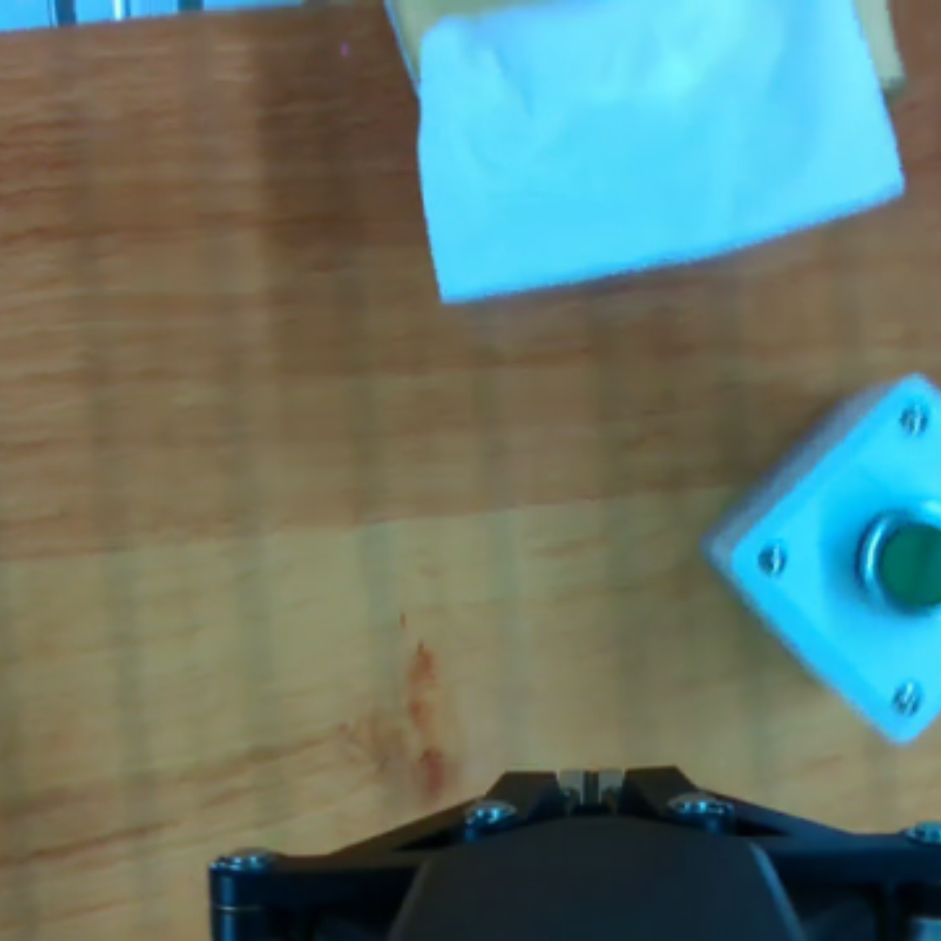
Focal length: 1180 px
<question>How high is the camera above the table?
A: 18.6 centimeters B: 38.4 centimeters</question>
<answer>B</answer>
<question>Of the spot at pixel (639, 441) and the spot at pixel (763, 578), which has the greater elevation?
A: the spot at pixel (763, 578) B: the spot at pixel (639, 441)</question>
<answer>A</answer>
